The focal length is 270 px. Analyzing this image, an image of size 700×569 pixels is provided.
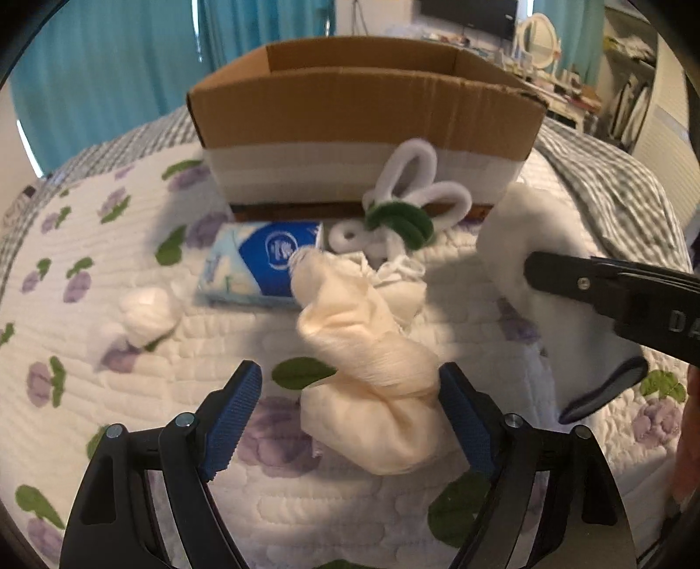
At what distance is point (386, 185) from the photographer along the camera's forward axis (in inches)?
5.59

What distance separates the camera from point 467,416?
7.7cm

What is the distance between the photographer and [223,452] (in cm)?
7.0

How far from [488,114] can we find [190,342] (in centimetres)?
21.7

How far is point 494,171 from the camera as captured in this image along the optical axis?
0.14 metres

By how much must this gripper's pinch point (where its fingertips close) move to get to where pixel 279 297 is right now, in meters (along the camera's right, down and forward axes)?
(-0.036, -0.033, 0.012)

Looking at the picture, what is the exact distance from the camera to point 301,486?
9.9 cm

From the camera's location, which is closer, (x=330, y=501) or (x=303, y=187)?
(x=330, y=501)

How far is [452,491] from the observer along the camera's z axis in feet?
0.31

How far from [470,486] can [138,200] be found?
0.36m

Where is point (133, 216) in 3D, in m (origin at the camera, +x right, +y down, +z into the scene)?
(-0.217, -0.079, 0.202)

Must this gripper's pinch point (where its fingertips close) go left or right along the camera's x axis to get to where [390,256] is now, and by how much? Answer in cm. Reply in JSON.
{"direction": "right", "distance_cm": 2.4}

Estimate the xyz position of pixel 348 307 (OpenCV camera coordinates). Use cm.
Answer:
(0.0, 0.4, 9.3)

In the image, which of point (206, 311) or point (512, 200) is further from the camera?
point (206, 311)

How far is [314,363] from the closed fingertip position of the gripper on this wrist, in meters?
0.02

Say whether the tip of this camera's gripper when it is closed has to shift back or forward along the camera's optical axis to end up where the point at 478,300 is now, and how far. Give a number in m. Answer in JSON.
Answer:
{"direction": "forward", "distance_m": 0.024}

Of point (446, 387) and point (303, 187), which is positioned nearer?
point (446, 387)

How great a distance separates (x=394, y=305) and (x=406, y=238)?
0.129ft

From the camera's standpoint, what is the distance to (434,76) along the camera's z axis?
95mm

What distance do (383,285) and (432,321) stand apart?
3.7cm

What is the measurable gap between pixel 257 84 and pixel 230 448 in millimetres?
158

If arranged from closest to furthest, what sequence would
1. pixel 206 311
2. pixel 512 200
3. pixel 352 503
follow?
pixel 352 503
pixel 512 200
pixel 206 311

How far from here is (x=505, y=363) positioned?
13.1 cm

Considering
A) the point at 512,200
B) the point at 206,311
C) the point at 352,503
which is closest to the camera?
the point at 352,503

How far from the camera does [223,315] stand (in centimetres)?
15.0

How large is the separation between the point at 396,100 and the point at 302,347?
136mm

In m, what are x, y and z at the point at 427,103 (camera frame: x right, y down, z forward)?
(0.041, -0.097, 0.108)
